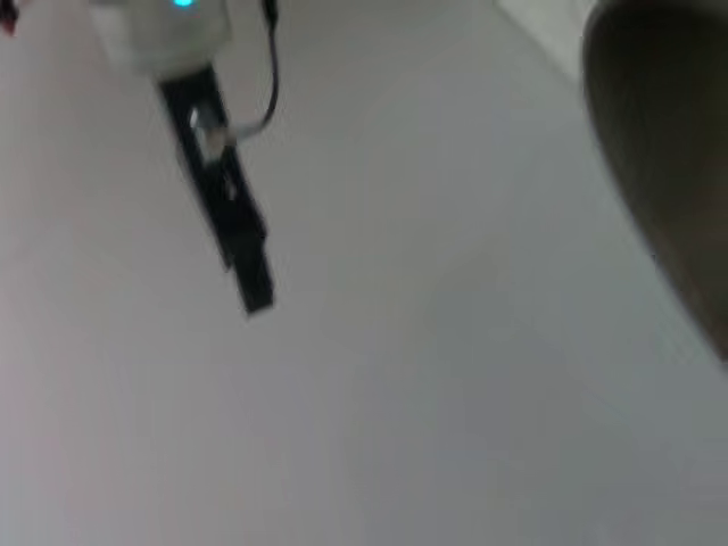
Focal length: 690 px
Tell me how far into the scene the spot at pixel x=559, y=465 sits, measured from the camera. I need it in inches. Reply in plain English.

The camera is separated from the spot at pixel x=559, y=465 by 16.6 inches.

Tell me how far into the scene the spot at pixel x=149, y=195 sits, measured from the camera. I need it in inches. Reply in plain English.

The camera is separated from the spot at pixel x=149, y=195 by 18.7 inches.

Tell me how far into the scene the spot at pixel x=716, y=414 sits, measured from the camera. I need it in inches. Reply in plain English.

The camera is separated from the spot at pixel x=716, y=414 by 16.6 inches.

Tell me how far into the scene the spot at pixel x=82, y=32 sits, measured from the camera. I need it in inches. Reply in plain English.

The camera is separated from the spot at pixel x=82, y=32 by 19.7 inches.

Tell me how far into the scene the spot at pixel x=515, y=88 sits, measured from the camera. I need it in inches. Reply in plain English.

The camera is separated from the spot at pixel x=515, y=88 by 18.7 inches.

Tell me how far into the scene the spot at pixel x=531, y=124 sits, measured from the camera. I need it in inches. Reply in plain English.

The camera is separated from the spot at pixel x=531, y=124 by 18.5 inches.

